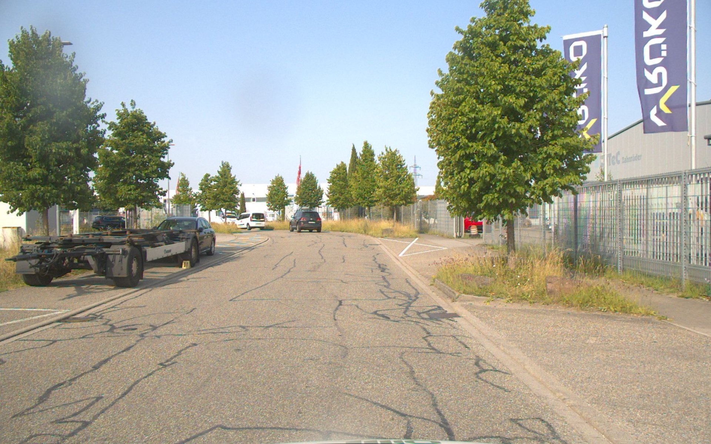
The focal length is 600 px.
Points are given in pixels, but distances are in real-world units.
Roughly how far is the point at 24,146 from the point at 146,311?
806cm

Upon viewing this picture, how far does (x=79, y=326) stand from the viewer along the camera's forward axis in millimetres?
9172

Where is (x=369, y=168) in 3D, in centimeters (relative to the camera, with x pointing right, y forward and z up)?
(64, 4490, 355)

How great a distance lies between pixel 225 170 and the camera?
51.7 metres

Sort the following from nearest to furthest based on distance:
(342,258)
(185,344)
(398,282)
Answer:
1. (185,344)
2. (398,282)
3. (342,258)

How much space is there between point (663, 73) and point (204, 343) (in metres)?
10.0

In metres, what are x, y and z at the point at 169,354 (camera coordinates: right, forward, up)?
(-2.22, 6.93, -1.50)

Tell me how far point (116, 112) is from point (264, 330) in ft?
59.3

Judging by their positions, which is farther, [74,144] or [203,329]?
[74,144]

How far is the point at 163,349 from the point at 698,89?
10802 mm

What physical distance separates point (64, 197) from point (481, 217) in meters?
11.2

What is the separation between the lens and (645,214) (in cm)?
1273

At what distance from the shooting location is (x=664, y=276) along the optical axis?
460 inches

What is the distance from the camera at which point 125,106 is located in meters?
23.2

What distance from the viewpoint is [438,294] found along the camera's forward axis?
39.7 ft

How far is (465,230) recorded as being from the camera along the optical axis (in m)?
39.6

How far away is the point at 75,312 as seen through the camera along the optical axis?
10460 millimetres

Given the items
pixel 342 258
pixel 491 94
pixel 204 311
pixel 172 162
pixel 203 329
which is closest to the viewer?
pixel 203 329

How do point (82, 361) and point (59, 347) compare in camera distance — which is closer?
point (82, 361)

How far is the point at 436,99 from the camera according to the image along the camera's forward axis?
12.0m

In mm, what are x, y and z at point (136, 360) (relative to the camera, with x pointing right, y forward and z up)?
(-2513, 6687, -1521)

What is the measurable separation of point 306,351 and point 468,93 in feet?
21.3

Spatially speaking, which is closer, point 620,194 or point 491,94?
point 491,94
